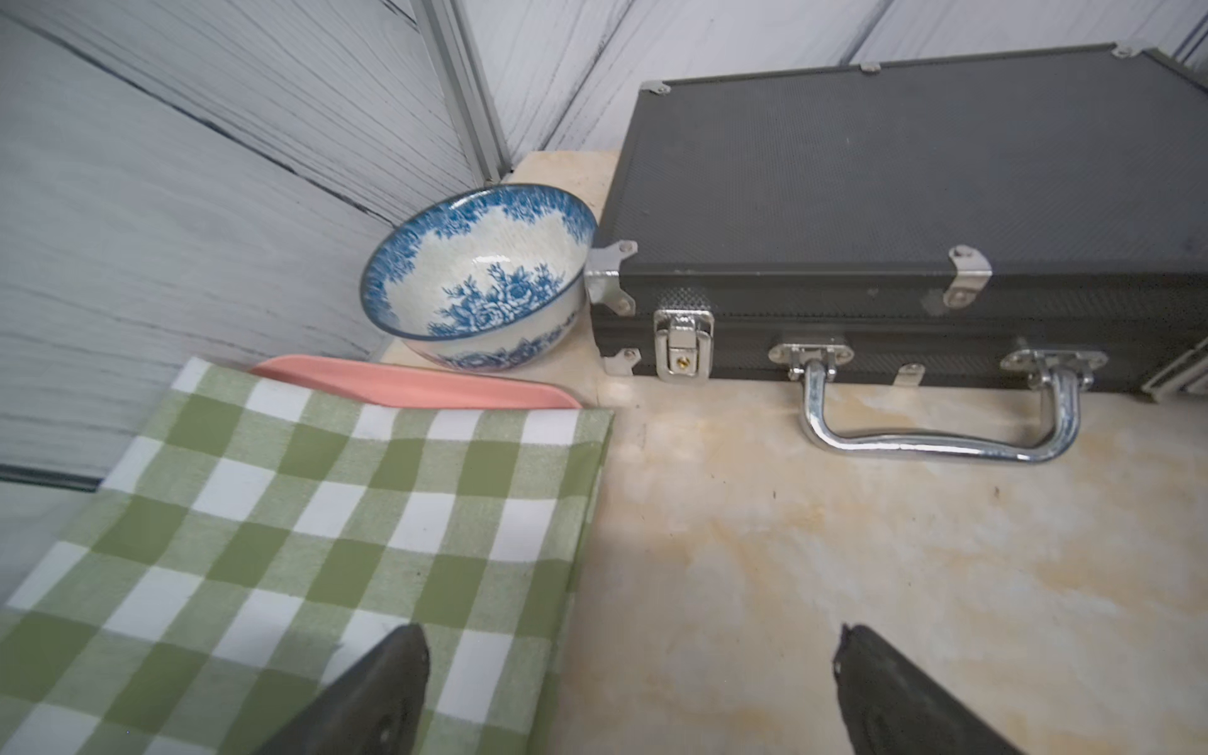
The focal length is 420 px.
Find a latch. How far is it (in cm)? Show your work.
Pixel: (681, 326)
Endpoints: (655, 345), (711, 345)
Size in the image = 711 - 655 = 56 px
Actual size ≈ 2.4 cm
Depth = focal length · actual size / size in the image = 420 · 2.4 / 56 = 18.0 cm
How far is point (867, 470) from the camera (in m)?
0.174
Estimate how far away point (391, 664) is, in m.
0.080
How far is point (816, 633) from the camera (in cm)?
14.4
